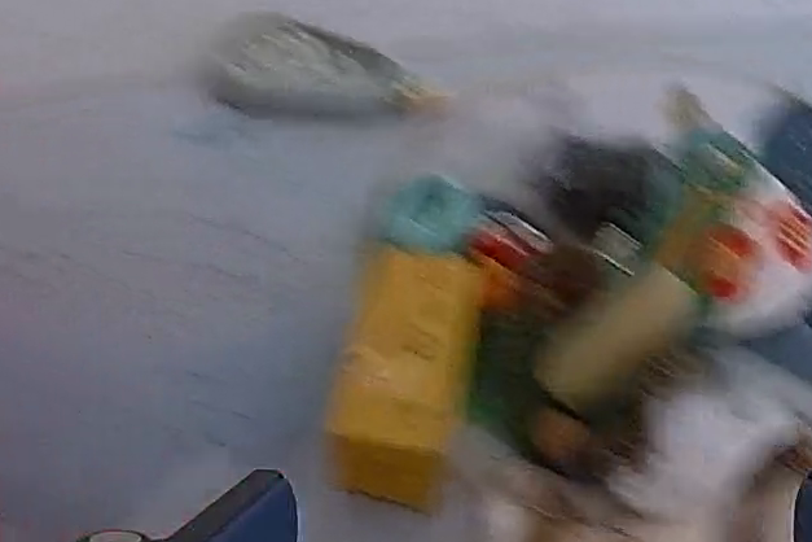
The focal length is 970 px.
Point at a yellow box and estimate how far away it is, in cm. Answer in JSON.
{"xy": [402, 381], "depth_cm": 26.2}
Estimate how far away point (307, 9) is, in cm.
42.2
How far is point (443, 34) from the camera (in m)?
0.420
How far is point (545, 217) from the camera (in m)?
0.351
